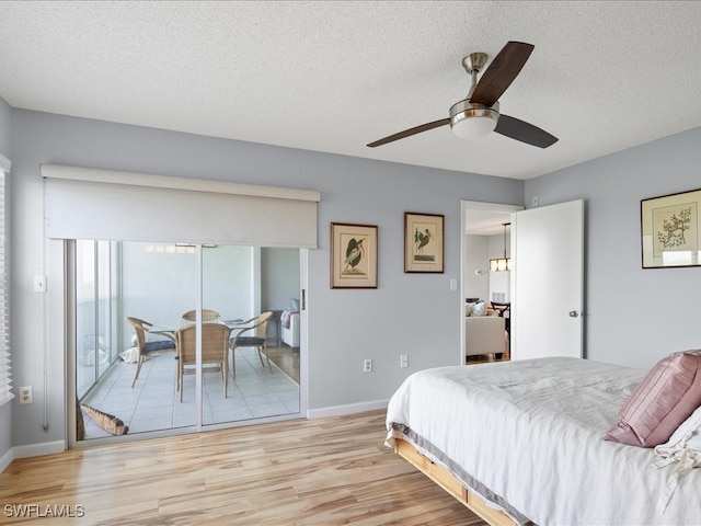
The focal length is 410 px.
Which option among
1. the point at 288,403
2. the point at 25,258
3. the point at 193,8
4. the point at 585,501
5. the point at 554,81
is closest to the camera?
the point at 585,501

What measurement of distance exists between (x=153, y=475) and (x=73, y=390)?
95cm

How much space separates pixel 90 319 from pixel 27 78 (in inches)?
65.4

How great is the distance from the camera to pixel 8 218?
2.74 metres

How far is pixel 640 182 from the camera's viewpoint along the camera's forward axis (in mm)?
3471

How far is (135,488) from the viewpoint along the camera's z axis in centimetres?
240

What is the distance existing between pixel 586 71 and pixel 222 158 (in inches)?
103

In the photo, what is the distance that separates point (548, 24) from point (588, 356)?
3.16 meters

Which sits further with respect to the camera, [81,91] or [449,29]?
[81,91]

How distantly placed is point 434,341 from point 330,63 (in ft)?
9.54

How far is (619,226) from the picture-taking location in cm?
364

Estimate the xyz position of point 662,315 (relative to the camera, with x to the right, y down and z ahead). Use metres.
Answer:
(2.52, 0.42, 3.28)

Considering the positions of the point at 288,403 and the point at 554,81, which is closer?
the point at 554,81

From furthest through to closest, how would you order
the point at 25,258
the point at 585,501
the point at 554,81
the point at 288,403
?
the point at 288,403, the point at 25,258, the point at 554,81, the point at 585,501

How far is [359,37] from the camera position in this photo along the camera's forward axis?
1.96 meters

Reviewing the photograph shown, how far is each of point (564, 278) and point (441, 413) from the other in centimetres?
257

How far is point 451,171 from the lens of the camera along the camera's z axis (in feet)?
14.2

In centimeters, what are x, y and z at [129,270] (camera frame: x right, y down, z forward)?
(-170, 5, 313)

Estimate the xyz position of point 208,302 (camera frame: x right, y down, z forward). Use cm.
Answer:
(-117, 33, 334)

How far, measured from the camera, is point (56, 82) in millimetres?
2416

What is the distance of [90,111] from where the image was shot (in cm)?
284

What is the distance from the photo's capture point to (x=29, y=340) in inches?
111
